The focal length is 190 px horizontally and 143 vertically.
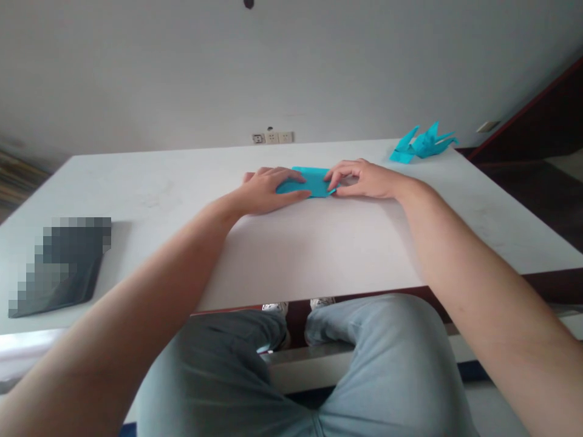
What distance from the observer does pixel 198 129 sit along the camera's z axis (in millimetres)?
1135

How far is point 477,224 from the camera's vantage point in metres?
0.304

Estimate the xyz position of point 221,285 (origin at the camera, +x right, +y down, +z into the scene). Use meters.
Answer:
(-0.092, 0.115, 0.248)

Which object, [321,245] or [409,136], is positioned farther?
[409,136]

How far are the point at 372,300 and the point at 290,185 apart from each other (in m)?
0.440

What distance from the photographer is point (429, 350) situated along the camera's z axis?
12.26 inches

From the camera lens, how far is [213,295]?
0.787ft

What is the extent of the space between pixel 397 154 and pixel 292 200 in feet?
0.943

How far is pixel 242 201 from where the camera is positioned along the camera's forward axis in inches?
10.64

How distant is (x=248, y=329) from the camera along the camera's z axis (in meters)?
0.530

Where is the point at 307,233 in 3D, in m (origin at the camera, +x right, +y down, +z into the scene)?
(0.025, 0.031, 0.296)

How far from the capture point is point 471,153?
1.316 meters

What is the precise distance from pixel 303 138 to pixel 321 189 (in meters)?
1.008

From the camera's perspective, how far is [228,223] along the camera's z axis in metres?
0.265

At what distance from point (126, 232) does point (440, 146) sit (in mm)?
649

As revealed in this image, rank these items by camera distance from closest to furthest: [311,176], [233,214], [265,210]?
[233,214], [265,210], [311,176]

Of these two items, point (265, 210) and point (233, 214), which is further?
point (265, 210)

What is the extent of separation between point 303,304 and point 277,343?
0.237 metres

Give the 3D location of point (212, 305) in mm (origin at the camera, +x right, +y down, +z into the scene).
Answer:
(-97, 141, 232)

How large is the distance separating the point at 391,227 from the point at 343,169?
154mm

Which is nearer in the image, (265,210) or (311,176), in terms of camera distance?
(265,210)

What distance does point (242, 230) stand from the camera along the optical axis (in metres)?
0.300

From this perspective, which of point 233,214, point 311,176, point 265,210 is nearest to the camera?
point 233,214
